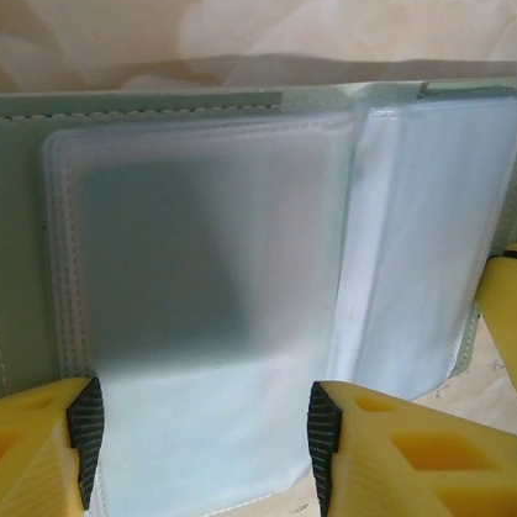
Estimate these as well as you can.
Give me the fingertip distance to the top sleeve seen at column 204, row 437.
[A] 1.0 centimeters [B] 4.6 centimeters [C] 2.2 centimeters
[C] 2.2 centimeters
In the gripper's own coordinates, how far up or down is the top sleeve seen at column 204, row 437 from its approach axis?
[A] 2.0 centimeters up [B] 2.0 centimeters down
[B] 2.0 centimeters down
